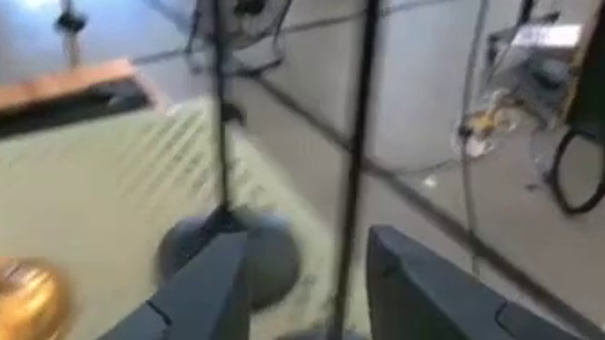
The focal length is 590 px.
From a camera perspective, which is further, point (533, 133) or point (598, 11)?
point (533, 133)

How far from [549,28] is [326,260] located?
286.9cm

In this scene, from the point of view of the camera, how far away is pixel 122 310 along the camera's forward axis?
0.253 m

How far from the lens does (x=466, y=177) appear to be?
2102 millimetres

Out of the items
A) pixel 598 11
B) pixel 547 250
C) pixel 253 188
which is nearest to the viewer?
pixel 253 188

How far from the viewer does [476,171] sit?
6.969ft

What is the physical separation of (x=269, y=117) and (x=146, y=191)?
2083 millimetres

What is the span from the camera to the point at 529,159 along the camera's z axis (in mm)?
2197

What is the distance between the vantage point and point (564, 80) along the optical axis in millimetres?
2517

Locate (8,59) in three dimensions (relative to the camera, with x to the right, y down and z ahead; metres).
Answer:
(-1.423, -0.535, 2.716)

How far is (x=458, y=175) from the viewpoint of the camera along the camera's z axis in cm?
211.1

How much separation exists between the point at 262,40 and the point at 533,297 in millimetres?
1906

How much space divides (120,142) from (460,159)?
1950 millimetres

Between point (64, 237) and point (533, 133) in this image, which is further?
point (533, 133)

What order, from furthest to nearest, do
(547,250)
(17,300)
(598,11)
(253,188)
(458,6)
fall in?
(458,6) → (598,11) → (547,250) → (253,188) → (17,300)

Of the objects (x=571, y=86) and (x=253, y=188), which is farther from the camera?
(x=571, y=86)

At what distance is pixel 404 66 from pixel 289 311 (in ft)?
8.829

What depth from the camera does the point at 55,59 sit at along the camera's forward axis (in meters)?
2.731

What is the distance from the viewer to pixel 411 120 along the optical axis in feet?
7.938

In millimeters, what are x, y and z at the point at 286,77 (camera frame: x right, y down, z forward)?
(-81, -426, 2697)

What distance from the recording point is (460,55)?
2952 mm

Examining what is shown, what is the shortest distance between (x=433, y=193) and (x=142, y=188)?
5.809ft

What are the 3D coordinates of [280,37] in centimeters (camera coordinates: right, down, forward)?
(-12.1, -70.2, 309.6)
